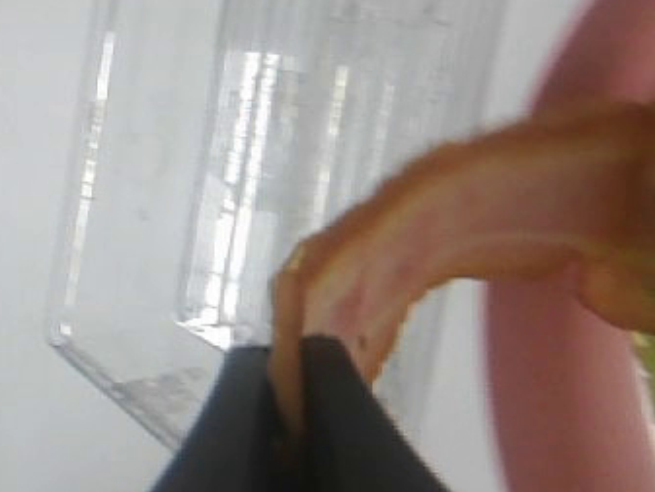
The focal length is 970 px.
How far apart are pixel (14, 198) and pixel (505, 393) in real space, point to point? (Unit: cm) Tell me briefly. The actual distance between pixel (14, 198) and pixel (505, 393) is close to 37.5 cm.
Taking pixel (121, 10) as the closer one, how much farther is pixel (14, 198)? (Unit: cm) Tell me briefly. The front-to-back separation from pixel (121, 10) back to pixel (14, 198) is 16.7 cm.
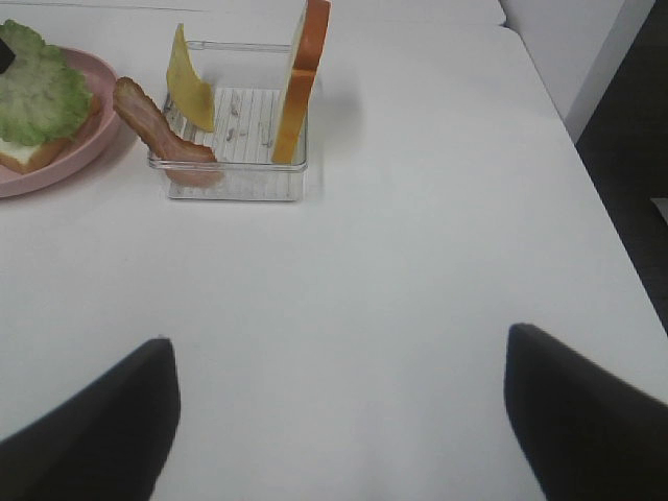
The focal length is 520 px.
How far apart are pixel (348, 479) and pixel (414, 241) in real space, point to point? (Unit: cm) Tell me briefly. The actual distance between pixel (348, 479) and pixel (414, 241) is close to 20.0 cm.
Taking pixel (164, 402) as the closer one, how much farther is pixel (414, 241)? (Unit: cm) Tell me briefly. The front-to-back separation from pixel (164, 402) back to pixel (414, 241) is 33.9 cm.
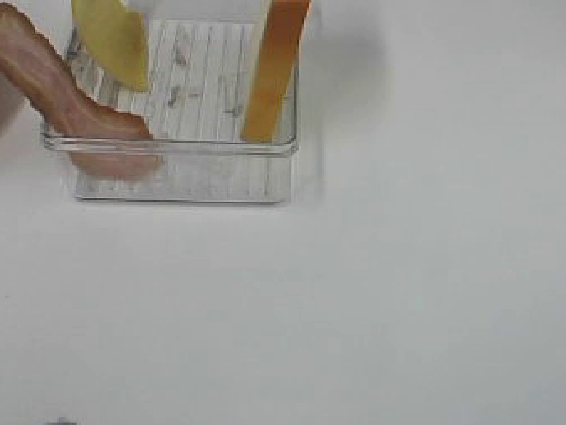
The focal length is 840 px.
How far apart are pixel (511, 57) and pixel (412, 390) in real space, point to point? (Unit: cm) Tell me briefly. The actual distance between pixel (511, 57) and pixel (412, 390) is close to 27.3 cm.
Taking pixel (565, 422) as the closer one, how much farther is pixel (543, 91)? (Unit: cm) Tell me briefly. The front-to-back separation from pixel (565, 422) back to pixel (543, 91) is 16.3 cm.
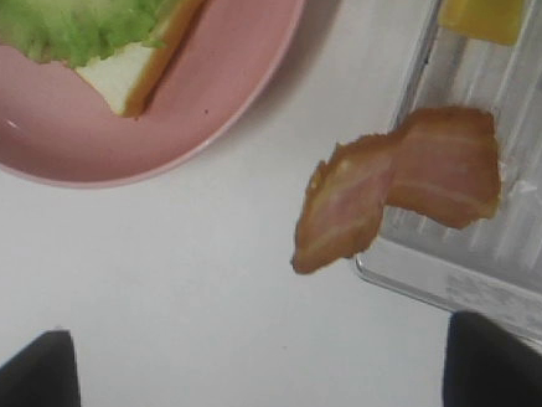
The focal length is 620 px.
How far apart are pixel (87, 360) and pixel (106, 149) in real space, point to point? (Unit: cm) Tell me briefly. The actual distance between pixel (87, 360) and pixel (106, 149) is close to 10.9 cm.
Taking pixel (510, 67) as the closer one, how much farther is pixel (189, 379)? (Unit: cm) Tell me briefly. The front-to-back separation from pixel (510, 67) back to pixel (189, 379) is 4.7 cm.
